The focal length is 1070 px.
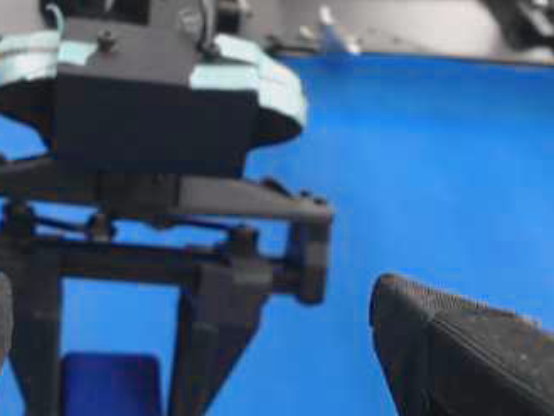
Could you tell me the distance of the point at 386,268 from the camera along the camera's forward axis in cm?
59.9

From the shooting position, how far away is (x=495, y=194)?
2.175 ft

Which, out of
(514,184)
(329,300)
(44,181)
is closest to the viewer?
(44,181)

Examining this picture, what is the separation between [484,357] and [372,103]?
59.9cm

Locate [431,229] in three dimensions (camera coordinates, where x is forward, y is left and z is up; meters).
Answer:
(0.630, -0.089, -0.013)

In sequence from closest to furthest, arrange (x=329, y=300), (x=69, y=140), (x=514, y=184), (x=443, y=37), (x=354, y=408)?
(x=69, y=140) → (x=354, y=408) → (x=329, y=300) → (x=514, y=184) → (x=443, y=37)

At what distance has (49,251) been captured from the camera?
13.56 inches

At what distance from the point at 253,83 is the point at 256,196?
5.9 cm

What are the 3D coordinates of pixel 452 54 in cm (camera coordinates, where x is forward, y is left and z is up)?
(75.2, -11.9, 10.4)

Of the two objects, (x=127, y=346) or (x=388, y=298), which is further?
(x=127, y=346)

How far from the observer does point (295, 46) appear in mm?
731

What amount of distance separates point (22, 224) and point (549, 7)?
0.587 meters

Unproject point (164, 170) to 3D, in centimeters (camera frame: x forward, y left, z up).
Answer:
(31.1, 3.3, 1.1)

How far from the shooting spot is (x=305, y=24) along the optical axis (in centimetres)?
78.9

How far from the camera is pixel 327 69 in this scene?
71.6cm

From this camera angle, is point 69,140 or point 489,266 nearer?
point 69,140

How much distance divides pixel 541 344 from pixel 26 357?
25.6cm

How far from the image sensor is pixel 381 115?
0.709 meters

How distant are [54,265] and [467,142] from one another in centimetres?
41.1

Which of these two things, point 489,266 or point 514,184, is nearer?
point 489,266

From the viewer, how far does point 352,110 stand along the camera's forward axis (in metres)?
0.709

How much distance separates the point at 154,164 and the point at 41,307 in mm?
70

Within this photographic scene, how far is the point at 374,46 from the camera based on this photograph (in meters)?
0.781
